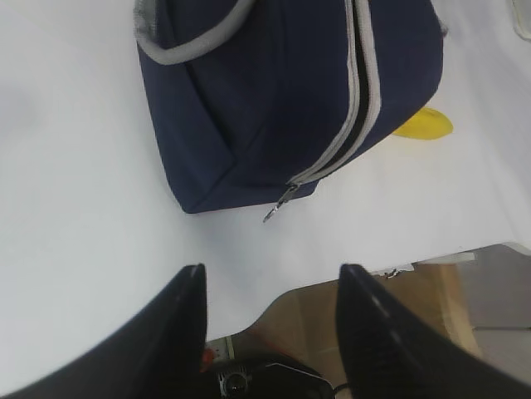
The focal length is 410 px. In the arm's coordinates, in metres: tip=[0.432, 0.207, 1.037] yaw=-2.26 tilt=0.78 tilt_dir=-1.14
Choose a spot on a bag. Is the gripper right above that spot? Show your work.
Bag: pixel (282, 91)
Spot straight below the gripper: (147, 311)
Error right in the image ≈ 0.031 m
Error up in the image ≈ 0.107 m
Image right, in the arm's axes = (cos(yaw), sin(yaw)) = (cos(-2.26), sin(-2.26)) = (-0.636, -0.772)
Image up, in the arm's axes = (-sin(yaw), cos(yaw)) = (0.772, -0.636)
Move = error right × image right + error up × image up = 0.031 × (-0.636, -0.772) + 0.107 × (0.772, -0.636) = (0.063, -0.092) m
New position = tip + move = (0.432, 0.207) + (0.063, -0.092) = (0.495, 0.115) m
Length of the move = √(0.063² + (-0.092)²) = 0.112 m
Lined up (within 0.02 m)? 0.112 ≥ 0.02, so no
